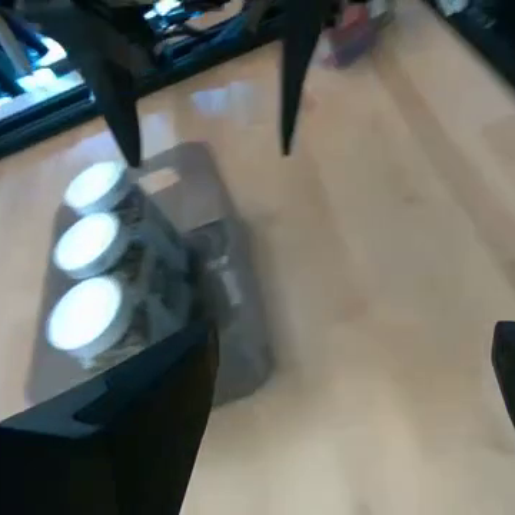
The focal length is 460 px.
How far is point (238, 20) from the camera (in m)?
0.616
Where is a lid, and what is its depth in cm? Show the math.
Pixel: (90, 248)
Edges: (65, 272), (117, 219)
Span in pixels = √((117 − 65)² + (272 − 219)²) = 74 px
Real span ≈ 4.4 cm
Distance from the camera = focal length × real span / span in pixels = 460 × 4.4 / 74 = 27.4 cm
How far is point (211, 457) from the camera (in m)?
0.301
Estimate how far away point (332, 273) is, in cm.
35.7
